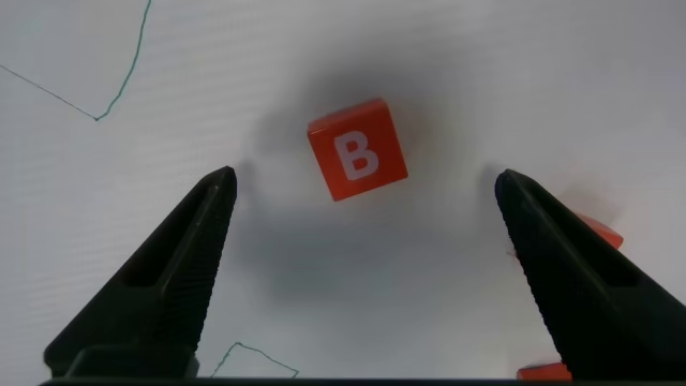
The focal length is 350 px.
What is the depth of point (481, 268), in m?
0.168
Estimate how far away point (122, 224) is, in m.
0.149
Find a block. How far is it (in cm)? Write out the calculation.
Location: (354, 138)
Edge pixels: (319, 162), (396, 136)
Size in the image = sqrt((396 - 319)^2 + (162 - 136)^2) = 81 px
Real size: about 2.9 cm
Distance = focal length * real size / size in the image = 350 * 2.9 / 81 = 12.5 cm
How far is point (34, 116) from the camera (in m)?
0.129
